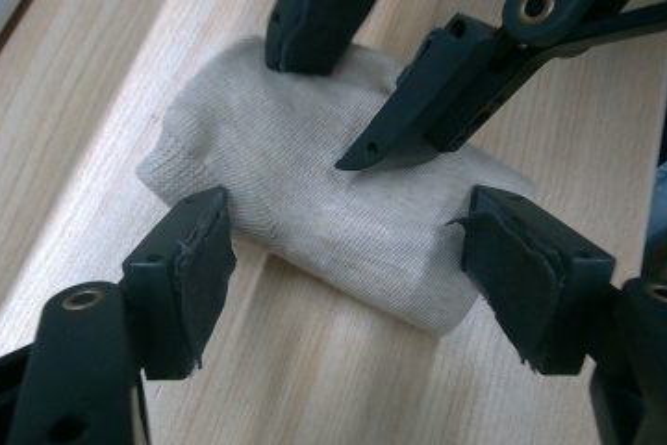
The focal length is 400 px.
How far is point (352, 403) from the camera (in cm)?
11.0
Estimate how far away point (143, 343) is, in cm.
6.5
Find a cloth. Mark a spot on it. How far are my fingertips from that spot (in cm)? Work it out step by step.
Where the fingertips would meet: at (338, 205), depth ≈ 10.8 cm
Cloth: at (262, 125), depth ≈ 9.5 cm
Ahead = object depth − fingertip depth = 9.5 − 10.8 = -1.3 cm
Right of the fingertips ≈ -1.9 cm
Down from the fingertips ≈ -1.8 cm
Total distance = √(ahead² + right² + down²) = √((-1.3)² + (-1.9)² + (-1.8)²) = 2.9 cm
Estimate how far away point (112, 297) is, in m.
0.06
